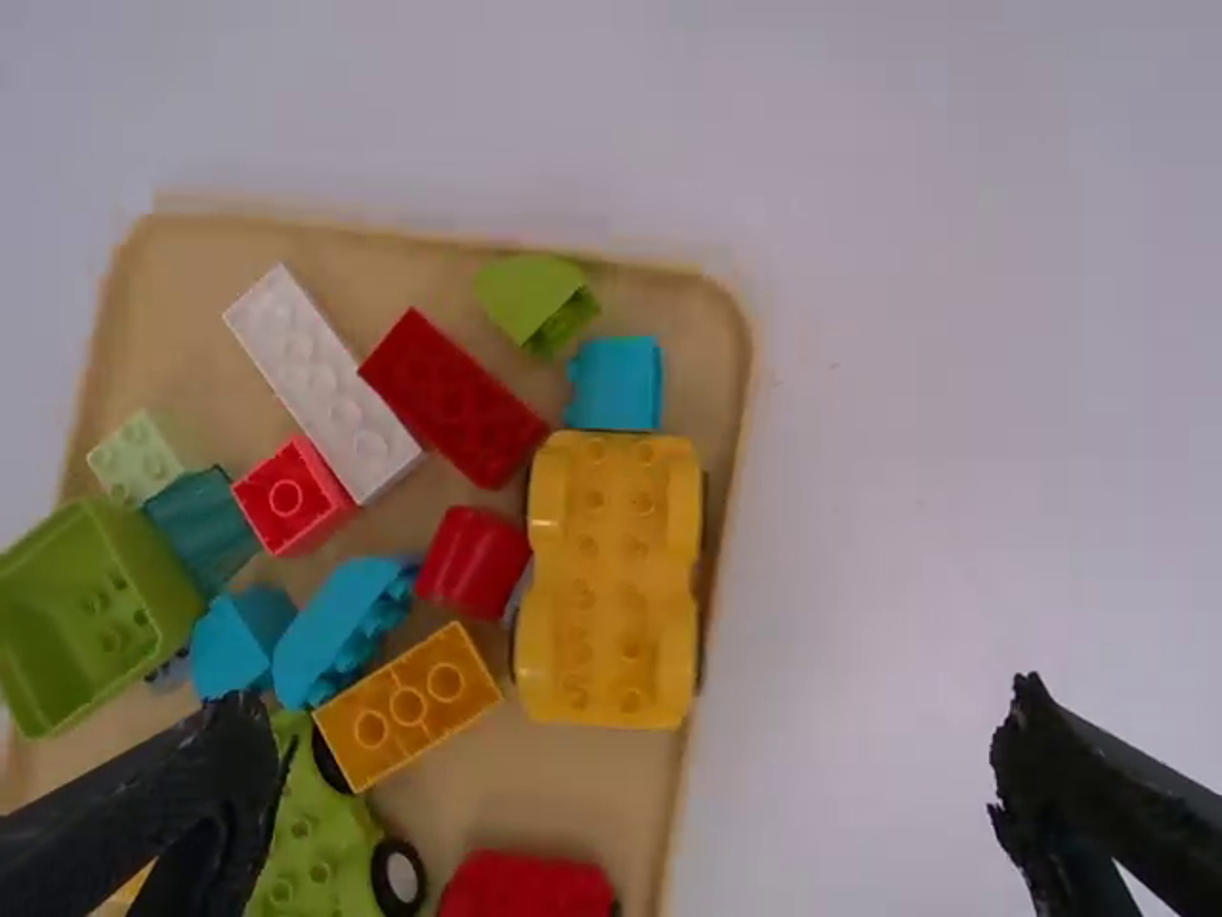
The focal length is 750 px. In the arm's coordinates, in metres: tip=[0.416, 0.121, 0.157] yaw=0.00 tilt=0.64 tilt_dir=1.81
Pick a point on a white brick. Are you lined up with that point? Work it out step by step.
White brick: at (323, 383)
Where the gripper would land if lowered vertically: (717, 638)
Error right in the image ≈ -0.149 m
Error up in the image ≈ 0.097 m
Image right, in the arm's axes = (cos(yaw), sin(yaw)) = (cos(0.00), sin(0.00)) = (1.000, 0.000)
Image up, in the arm's axes = (-sin(yaw), cos(yaw)) = (0.000, 1.000)
Move = error right × image right + error up × image up = -0.149 × (1.000, 0.000) + 0.097 × (0.000, 1.000) = (-0.149, 0.097) m
New position = tip + move = (0.416, 0.121) + (-0.149, 0.097) = (0.267, 0.218) m
Length of the move = √((-0.149)² + 0.097²) = 0.178 m
Lined up (within 0.02 m)? 0.178 ≥ 0.02, so no
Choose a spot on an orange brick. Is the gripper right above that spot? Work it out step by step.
Orange brick: at (409, 703)
Where the gripper would land if lowered vertically: (717, 638)
Error right in the image ≈ -0.107 m
Error up in the image ≈ -0.022 m
Image right, in the arm's axes = (cos(yaw), sin(yaw)) = (cos(0.00), sin(0.00)) = (1.000, 0.000)
Image up, in the arm's axes = (-sin(yaw), cos(yaw)) = (0.000, 1.000)
Move = error right × image right + error up × image up = -0.107 × (1.000, 0.000) + (-0.022) × (0.000, 1.000) = (-0.107, -0.022) m
New position = tip + move = (0.416, 0.121) + (-0.107, -0.022) = (0.309, 0.099) m
Length of the move = √((-0.107)² + (-0.022)²) = 0.109 m
Lined up (within 0.02 m)? 0.109 ≥ 0.02, so no
